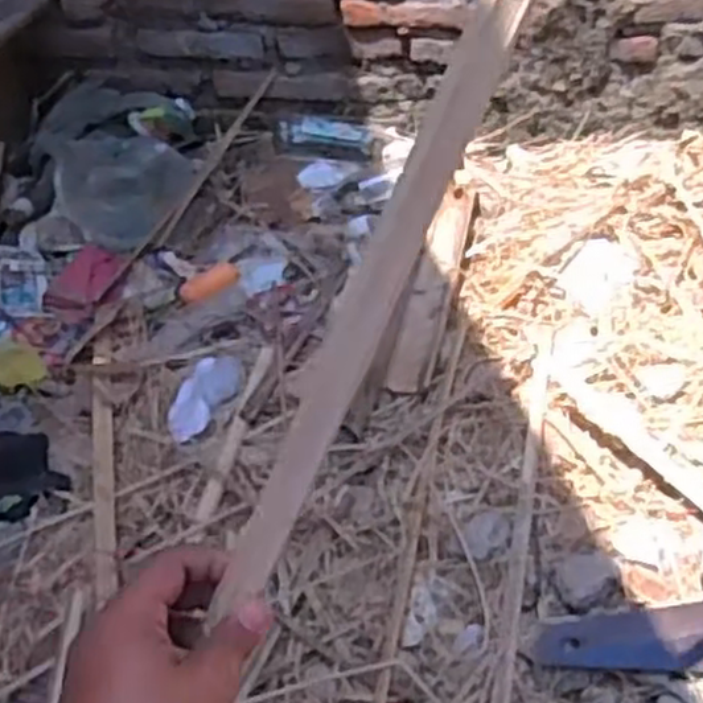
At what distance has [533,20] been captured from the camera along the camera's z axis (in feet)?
4.486

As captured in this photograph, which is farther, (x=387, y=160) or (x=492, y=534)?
(x=387, y=160)

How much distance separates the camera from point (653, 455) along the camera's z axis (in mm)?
1030

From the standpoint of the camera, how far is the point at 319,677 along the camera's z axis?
0.927 metres

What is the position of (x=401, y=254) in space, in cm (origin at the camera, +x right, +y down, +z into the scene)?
(2.3, -4.4, 44.0)

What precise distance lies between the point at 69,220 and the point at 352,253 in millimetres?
402

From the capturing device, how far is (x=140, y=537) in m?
1.069

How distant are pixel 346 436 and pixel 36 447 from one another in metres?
0.360

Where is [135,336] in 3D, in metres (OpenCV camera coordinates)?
(-0.272, -0.021, 1.279)

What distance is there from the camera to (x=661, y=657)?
34.59 inches

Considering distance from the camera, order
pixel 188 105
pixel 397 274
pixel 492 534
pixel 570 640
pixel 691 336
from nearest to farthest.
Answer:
pixel 397 274, pixel 570 640, pixel 492 534, pixel 691 336, pixel 188 105

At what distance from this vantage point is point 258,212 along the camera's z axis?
1.427 m

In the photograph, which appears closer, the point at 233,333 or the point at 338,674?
the point at 338,674

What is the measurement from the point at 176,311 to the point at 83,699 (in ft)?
2.954

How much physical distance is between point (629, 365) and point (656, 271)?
0.166m

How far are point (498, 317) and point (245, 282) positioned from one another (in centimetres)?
34.7

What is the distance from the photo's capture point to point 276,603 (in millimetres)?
960

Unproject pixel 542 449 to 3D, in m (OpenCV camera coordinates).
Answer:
(0.208, 0.106, 1.064)

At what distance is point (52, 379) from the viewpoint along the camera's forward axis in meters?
1.231

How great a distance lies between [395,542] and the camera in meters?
1.007

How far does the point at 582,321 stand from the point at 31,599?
68.4 cm

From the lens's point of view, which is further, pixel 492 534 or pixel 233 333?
pixel 233 333

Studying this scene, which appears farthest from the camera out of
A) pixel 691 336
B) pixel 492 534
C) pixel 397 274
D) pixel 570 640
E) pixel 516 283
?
pixel 516 283
